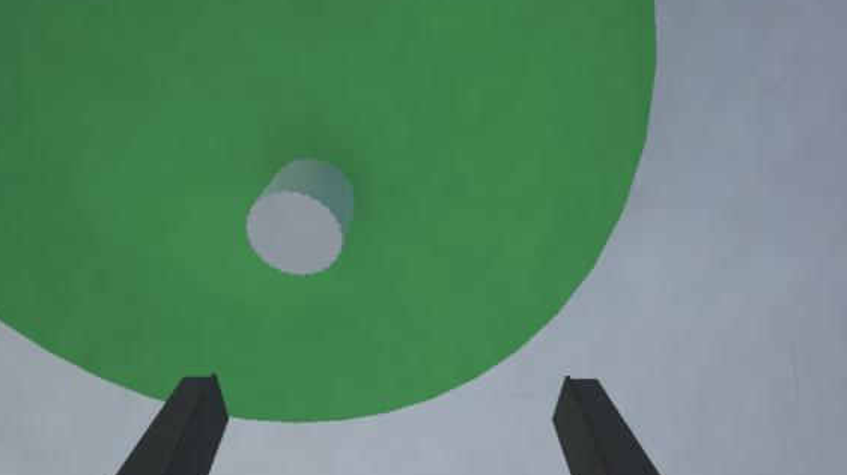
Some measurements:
How far do I need to slide sideways to line up with the cap?
A) right by 2.8 centimeters
B) left by 2.8 centimeters
B) left by 2.8 centimeters
Does the plate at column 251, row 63 sit on the left-hand side of the gripper in this picture?
A) Yes
B) No
A) Yes
I wonder which is closer to the gripper fingertips, the spot at column 646, row 399 or the spot at column 661, row 181.
A) the spot at column 661, row 181
B) the spot at column 646, row 399
A) the spot at column 661, row 181
